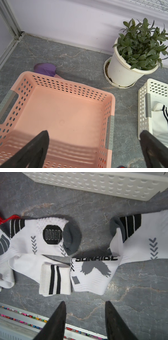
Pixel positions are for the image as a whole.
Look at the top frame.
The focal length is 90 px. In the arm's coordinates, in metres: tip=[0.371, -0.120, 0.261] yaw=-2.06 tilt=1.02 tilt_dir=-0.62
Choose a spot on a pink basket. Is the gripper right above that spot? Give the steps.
Pink basket: pixel (58, 116)
Where the gripper would land: (77, 140)
Offset right in the picture ≈ -0.068 m
Offset up in the picture ≈ 0.066 m
Picture right, in the arm's axes = (cos(yaw), sin(yaw)) = (cos(-2.06), sin(-2.06)) = (-0.470, -0.883)
Picture up, in the arm's axes = (-sin(yaw), cos(yaw)) = (0.883, -0.470)
Move = offset right · picture right + offset up · picture up = -0.068 · (-0.470, -0.883) + 0.066 · (0.883, -0.470) = (0.090, 0.029) m
Target = tip + move = (0.371, -0.120) + (0.090, 0.029) = (0.461, -0.091) m
Length of the move = √(0.090² + 0.029²) = 0.095 m
Lined up (within 0.02 m)? 0.095 ≥ 0.02, so no
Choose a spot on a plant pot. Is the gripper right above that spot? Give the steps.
Plant pot: pixel (121, 72)
Where the gripper would land: (77, 140)
Offset right in the picture ≈ 0.138 m
Offset up in the picture ≈ 0.199 m
Picture right, in the arm's axes = (cos(yaw), sin(yaw)) = (cos(-2.06), sin(-2.06)) = (-0.470, -0.883)
Picture up, in the arm's axes = (-sin(yaw), cos(yaw)) = (0.883, -0.470)
Move = offset right · picture right + offset up · picture up = 0.138 · (-0.470, -0.883) + 0.199 · (0.883, -0.470) = (0.111, -0.215) m
Target = tip + move = (0.371, -0.120) + (0.111, -0.215) = (0.482, -0.335) m
Length of the move = √(0.111² + (-0.215)²) = 0.242 m
Lined up (within 0.02 m)? 0.242 ≥ 0.02, so no
